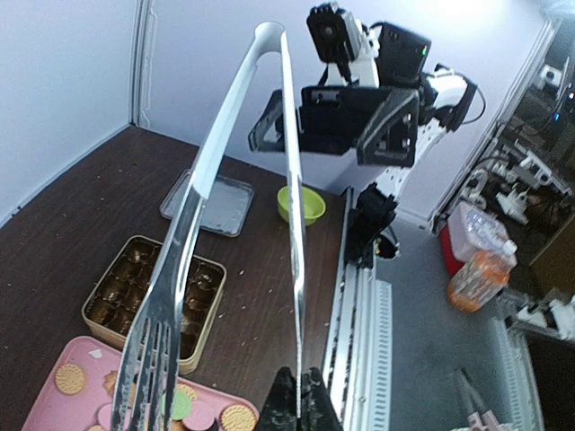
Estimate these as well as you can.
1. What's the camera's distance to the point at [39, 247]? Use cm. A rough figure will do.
44 cm
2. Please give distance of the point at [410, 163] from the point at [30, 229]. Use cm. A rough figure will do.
67 cm
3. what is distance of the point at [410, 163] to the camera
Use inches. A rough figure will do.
9 in
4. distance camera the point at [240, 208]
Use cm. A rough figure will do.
68 cm
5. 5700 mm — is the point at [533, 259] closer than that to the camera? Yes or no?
yes
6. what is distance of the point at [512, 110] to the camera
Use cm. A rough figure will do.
61 cm
